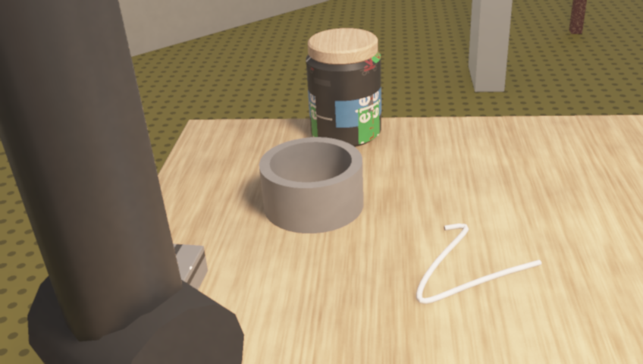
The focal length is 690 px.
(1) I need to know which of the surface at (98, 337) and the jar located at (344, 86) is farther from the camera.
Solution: Looks like the jar located at (344, 86).
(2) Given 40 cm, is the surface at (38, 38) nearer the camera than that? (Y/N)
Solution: Y
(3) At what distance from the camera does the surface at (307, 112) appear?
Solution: About 290.0 cm.
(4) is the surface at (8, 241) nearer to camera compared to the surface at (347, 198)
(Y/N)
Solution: N
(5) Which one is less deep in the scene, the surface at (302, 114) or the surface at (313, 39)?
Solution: I'd say the surface at (313, 39).
